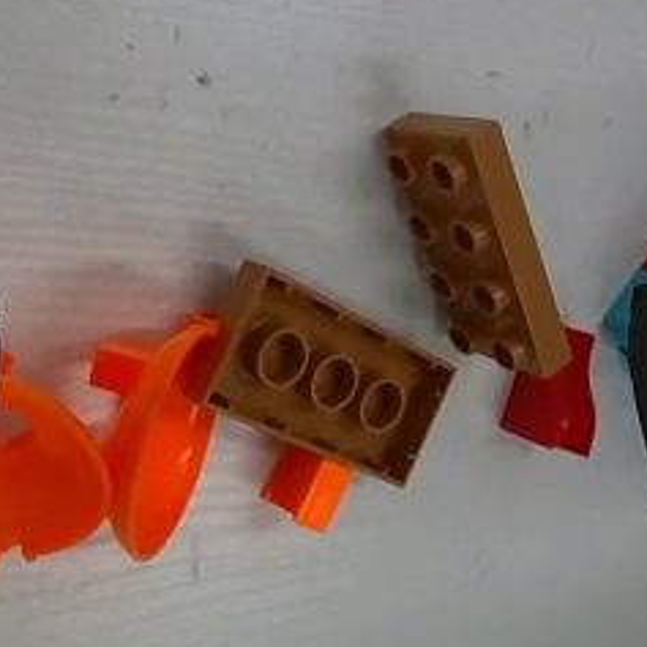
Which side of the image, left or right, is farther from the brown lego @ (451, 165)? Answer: Left.
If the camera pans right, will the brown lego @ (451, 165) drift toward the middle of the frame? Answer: Yes.
